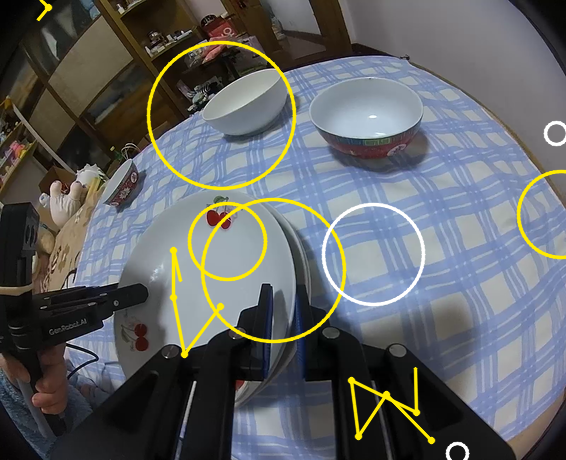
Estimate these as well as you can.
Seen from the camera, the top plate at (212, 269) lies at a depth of 18.4 centimetres.
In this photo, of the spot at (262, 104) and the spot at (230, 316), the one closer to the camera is the spot at (230, 316).
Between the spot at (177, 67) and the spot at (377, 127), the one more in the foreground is the spot at (377, 127).
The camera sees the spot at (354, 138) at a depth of 15.3 centimetres.
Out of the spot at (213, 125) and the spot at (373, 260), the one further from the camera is the spot at (213, 125).
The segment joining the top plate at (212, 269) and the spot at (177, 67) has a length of 158.4 centimetres.
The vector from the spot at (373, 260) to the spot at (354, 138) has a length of 9.5 centimetres.
